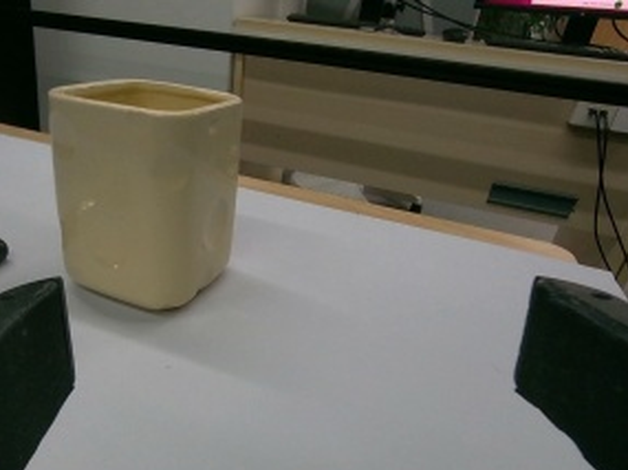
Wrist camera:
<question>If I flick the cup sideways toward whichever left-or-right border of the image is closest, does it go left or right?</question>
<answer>left</answer>
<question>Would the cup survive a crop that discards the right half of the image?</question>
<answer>yes</answer>
